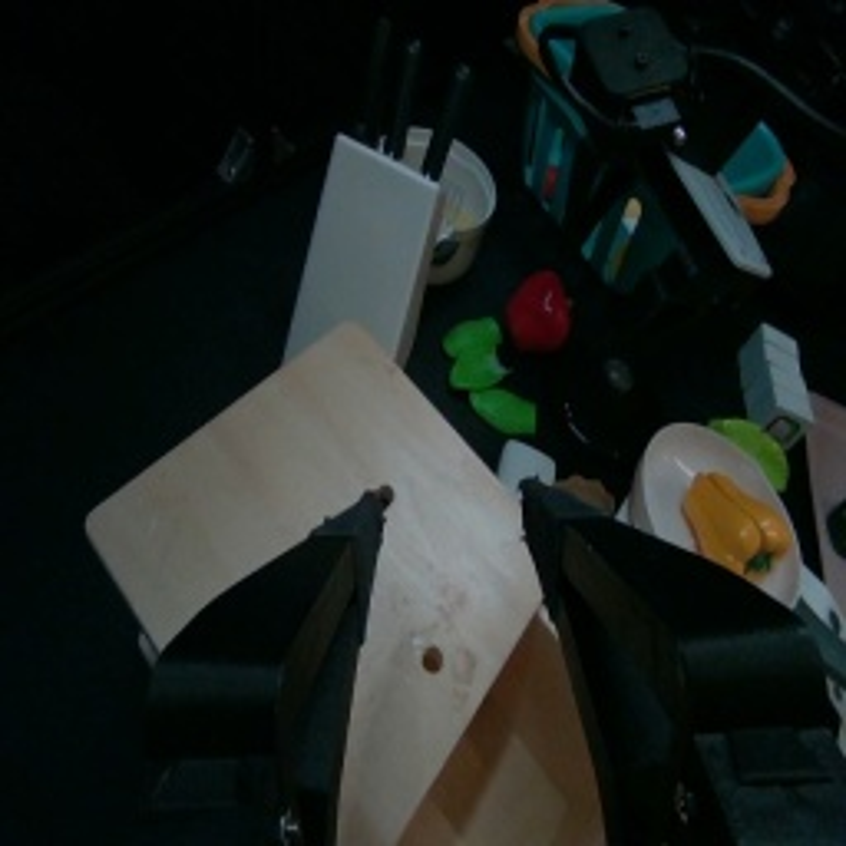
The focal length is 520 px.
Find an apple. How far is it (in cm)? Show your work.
Location: (543, 312)
Endpoints: (507, 310), (570, 310)
Size in the image = 570 - 507 = 63 px
True size ~ 5.1 cm
Distance = focal length * true size / size in the image = 520 * 5.1 / 63 = 42.1 cm
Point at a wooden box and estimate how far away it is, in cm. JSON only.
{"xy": [517, 755], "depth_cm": 27.7}
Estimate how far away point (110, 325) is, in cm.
38.4
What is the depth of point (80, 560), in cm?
30.5
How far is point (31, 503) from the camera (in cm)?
31.4
